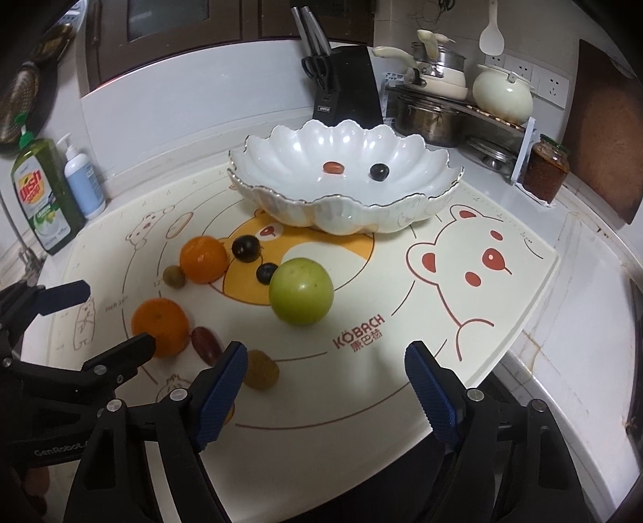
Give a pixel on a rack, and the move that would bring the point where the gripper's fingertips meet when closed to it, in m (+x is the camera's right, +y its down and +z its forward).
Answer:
[496,119], offset (0.364, -0.371, 0.223)

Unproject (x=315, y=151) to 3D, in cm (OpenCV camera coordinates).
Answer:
(-1.5, -20.2, 36.3)

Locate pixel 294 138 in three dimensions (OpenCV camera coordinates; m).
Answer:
(-0.049, -0.221, 0.352)

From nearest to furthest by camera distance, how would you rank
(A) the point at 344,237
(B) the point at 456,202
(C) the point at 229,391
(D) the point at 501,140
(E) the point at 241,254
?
(C) the point at 229,391
(E) the point at 241,254
(A) the point at 344,237
(B) the point at 456,202
(D) the point at 501,140

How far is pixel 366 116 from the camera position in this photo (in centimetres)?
48.3

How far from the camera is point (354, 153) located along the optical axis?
367 millimetres

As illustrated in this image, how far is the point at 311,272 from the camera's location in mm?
169

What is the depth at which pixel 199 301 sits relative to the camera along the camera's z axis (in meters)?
0.202

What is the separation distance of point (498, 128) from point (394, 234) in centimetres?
59.6

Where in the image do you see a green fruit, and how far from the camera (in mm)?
(302, 291), 164 mm

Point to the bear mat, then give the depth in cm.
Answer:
(502, 321), 18.7 cm

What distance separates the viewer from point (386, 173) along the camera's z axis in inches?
12.68

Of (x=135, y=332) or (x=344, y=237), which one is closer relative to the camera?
(x=135, y=332)

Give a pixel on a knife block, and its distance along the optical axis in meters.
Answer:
(349, 83), 0.403 meters

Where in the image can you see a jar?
(547, 168)

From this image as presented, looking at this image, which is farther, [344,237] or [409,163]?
[409,163]

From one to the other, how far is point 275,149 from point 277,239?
174 mm

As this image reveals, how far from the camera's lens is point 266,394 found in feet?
0.497

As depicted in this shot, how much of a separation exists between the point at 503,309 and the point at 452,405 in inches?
7.51

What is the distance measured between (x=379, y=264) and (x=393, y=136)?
250mm

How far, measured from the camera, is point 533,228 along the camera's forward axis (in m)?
0.299

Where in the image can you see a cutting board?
(606, 132)

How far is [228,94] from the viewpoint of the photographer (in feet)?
1.283
